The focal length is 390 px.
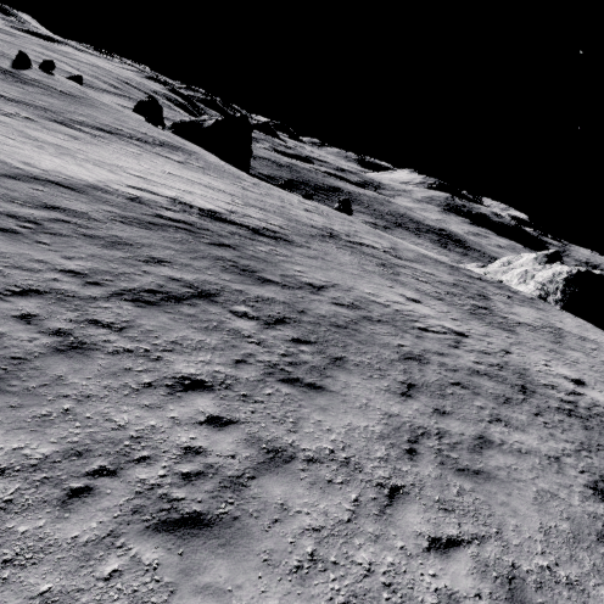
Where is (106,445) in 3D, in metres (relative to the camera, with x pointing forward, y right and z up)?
(5.83, -2.74, -2.01)

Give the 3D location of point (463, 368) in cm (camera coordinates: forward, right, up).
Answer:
(1311, 561, -227)

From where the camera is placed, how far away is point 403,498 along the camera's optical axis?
6.76 meters

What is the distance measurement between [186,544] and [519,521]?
6077 millimetres

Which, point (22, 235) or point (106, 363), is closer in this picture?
point (106, 363)

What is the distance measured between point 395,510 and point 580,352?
793 inches

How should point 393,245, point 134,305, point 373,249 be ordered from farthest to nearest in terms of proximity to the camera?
point 393,245 > point 373,249 > point 134,305

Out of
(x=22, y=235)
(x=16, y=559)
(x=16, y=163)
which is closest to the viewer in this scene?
(x=16, y=559)

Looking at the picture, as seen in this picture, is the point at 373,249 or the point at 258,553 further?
the point at 373,249

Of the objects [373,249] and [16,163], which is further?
[373,249]

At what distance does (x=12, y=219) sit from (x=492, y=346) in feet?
57.6

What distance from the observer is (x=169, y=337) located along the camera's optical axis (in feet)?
28.7

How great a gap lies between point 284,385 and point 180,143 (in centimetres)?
3956

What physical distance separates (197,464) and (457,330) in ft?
44.9

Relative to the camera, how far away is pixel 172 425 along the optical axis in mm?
6546

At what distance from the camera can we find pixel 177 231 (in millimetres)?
15318

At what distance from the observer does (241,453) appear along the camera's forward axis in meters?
6.49

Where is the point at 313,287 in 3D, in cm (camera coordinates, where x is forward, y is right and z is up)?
(1511, 51, 57)

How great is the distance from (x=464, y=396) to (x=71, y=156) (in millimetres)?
20733

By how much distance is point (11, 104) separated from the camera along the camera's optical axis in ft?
86.7

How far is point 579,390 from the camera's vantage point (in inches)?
600

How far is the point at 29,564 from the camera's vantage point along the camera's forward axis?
428 cm

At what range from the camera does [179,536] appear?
499cm
